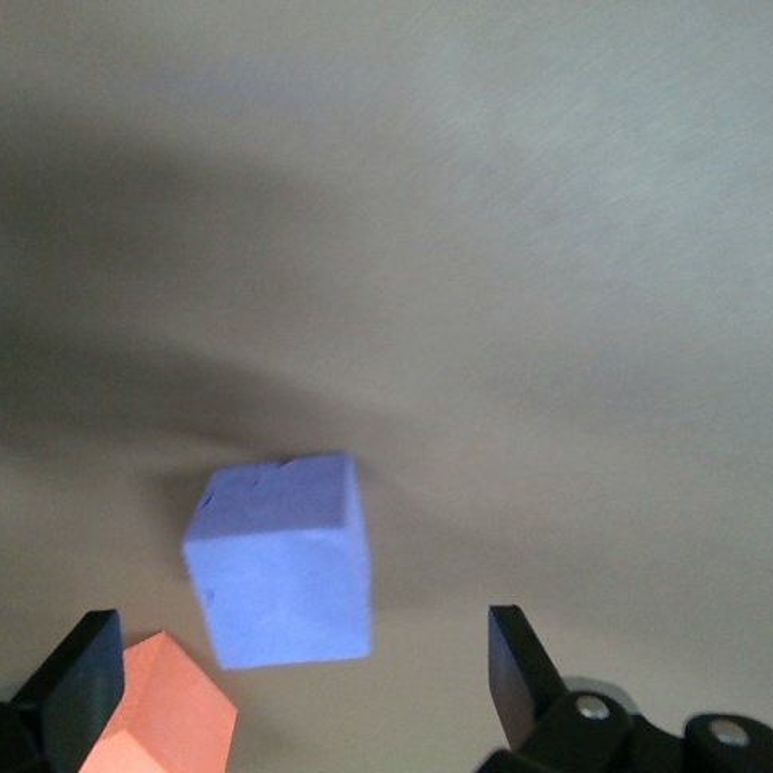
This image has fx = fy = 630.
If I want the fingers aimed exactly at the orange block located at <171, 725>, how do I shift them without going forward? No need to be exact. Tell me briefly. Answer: Correction is 0.07 metres to the left and 0.11 metres down.
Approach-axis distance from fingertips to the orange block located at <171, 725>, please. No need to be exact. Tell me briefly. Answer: The orange block located at <171, 725> is 0.10 metres ahead.
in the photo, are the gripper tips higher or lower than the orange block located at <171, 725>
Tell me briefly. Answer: The gripper tips are higher in the photo.
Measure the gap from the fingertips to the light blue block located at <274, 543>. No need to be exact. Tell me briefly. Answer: roughly 0.06 metres
